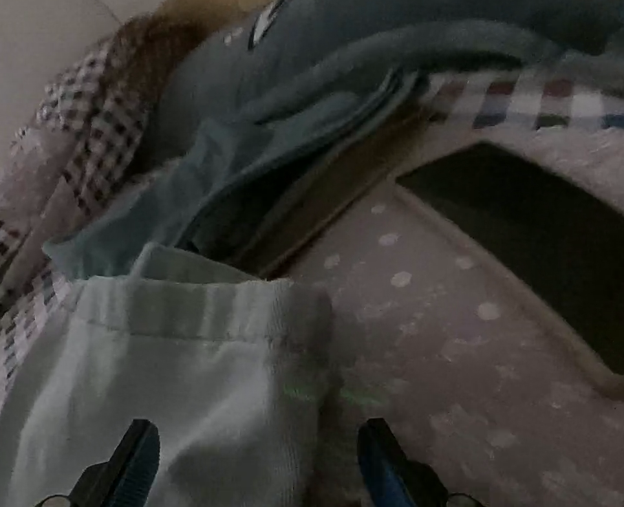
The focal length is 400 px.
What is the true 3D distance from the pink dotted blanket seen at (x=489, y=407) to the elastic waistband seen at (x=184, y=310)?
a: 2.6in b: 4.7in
b
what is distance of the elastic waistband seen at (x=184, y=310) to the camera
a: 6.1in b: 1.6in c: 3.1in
a
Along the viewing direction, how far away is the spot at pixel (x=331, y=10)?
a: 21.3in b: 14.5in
b
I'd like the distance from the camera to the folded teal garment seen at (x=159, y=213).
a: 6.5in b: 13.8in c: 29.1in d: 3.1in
b
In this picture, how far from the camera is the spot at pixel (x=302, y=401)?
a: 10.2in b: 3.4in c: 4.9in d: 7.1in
c
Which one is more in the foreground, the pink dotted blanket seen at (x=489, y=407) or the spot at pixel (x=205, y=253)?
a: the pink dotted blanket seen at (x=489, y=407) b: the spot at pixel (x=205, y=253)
a
